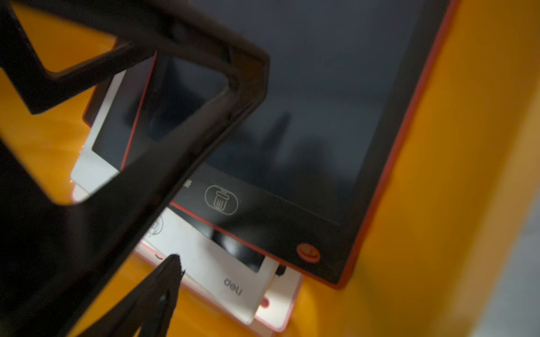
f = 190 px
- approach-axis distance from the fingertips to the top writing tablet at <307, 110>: 3 centimeters.
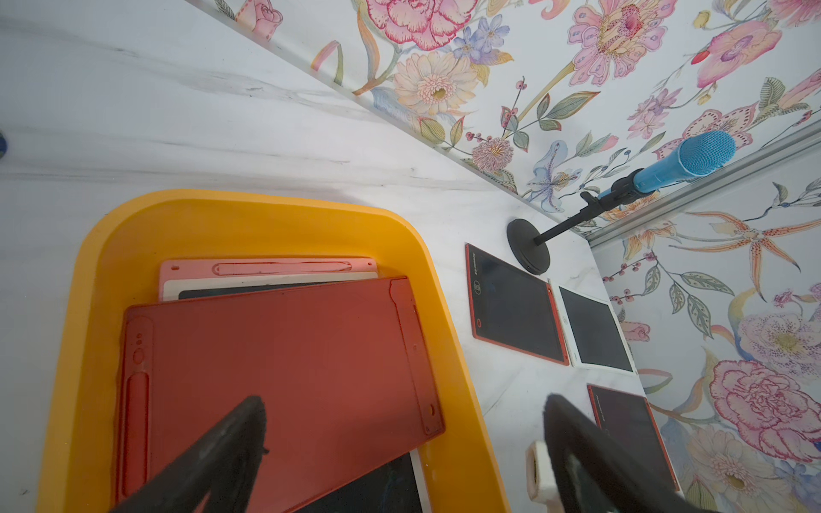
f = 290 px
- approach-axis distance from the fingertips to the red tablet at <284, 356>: 10 centimeters.
